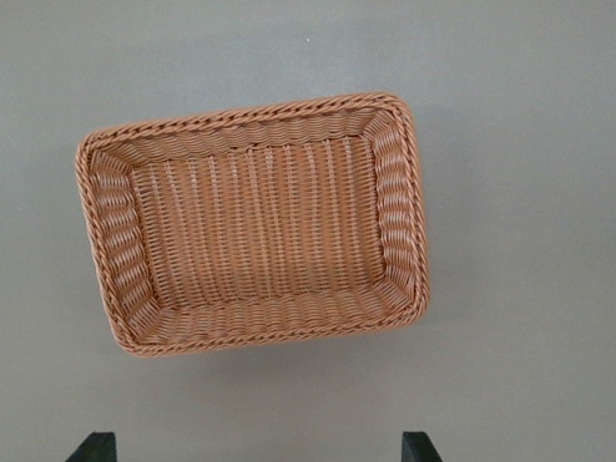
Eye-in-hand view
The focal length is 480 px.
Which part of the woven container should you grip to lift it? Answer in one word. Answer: Rim
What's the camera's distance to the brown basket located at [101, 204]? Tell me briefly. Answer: Roughly 19.8 inches from the viewpoint.
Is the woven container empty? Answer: Yes, there is nothing inside it.
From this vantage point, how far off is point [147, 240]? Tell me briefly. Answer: 21.6 inches, roughly.
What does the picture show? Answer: An empty brown woven basket with a braided rim sits on a plain grey surface, with two dark gripper tips at the bottom edge.
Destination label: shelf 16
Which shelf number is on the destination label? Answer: Shelf 16
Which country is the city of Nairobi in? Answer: Kenya
